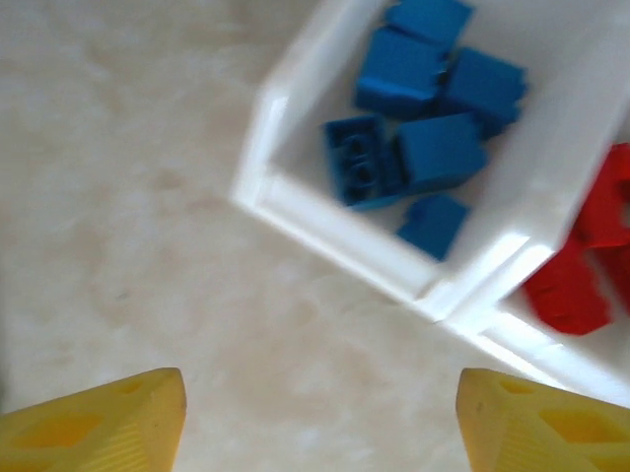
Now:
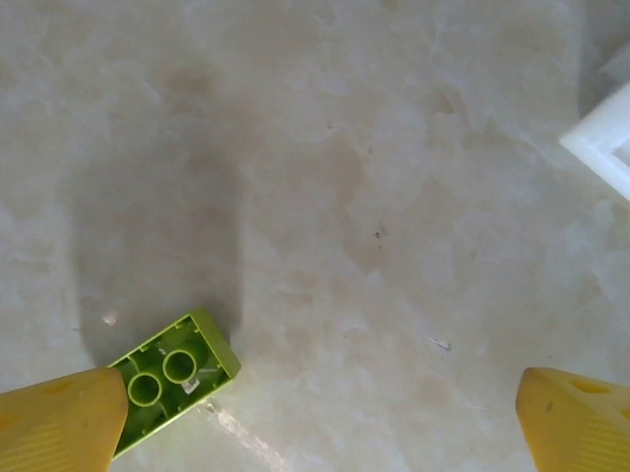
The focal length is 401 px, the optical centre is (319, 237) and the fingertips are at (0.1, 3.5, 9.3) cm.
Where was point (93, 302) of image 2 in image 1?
out of view
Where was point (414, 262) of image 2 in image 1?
[155, 314]
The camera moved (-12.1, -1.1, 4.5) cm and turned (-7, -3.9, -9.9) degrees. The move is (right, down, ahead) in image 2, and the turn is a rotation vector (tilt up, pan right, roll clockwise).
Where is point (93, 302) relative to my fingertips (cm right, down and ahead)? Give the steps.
Same point in image 1: out of view, so can't triangulate
Depth ≈ 17.6 cm
Right of the camera = (x - centre x) · depth / focal length = (93 - 319) · 17.6 / 401 = -9.9 cm
Down from the camera = (y - centre y) · depth / focal length = (302 - 237) · 17.6 / 401 = 2.9 cm
From the fingertips = (right, down, depth) - fingertips = (-9.9, 2.9, 17.6) - (0.1, 3.5, 9.3) = (-10.0, -0.6, 8.3) cm
Between the fingers? no
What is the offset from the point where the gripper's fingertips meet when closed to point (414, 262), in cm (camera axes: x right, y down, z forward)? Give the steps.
Same point in image 1: (155, 314)
Lens distortion: small
Without the rotation = (155, 314) rotated by (7, 3.9, 9.9) degrees = (181, 237)
Parallax in x = 181 - 414 = -233 px
Pixels from centre = 181 - 319 = -138 px
Depth = (focal length · move right - pixels from centre · move ahead) / parallax = (401 · (-12.1) - (-138) · 4.5) / (-233) = (-4852.1 - (-621)) / (-233) = -4231.1 / (-233) = 18.2 cm
Right of the camera = (x - centre x) · depth / focal length = (414 - 319) · 18.2 / 401 = 4.3 cm
Down from the camera = (y - centre y) · depth / focal length = (262 - 237) · 18.2 / 401 = 1.1 cm
From the fingertips = (right, down, depth) - fingertips = (4.3, 1.1, 18.2) - (0.1, 3.5, 9.3) = (4.2, -2.4, 8.9) cm
Between the fingers? no
